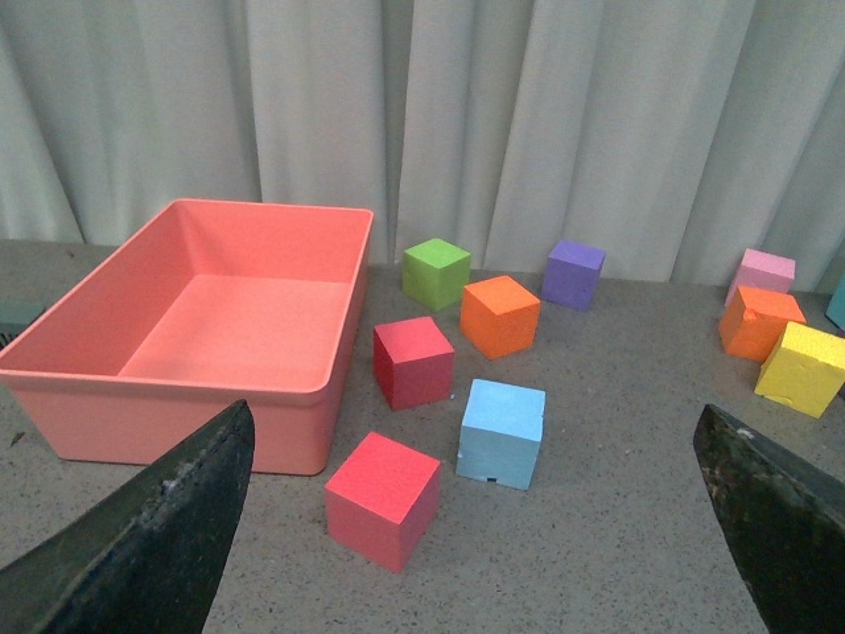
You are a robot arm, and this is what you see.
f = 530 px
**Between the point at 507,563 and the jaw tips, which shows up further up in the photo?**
The jaw tips.

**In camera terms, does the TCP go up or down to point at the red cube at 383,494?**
Down.

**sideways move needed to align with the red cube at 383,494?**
Left by 0.035 m.

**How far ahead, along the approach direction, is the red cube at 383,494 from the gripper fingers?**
~0.168 m.

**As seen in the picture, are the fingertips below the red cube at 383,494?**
No.

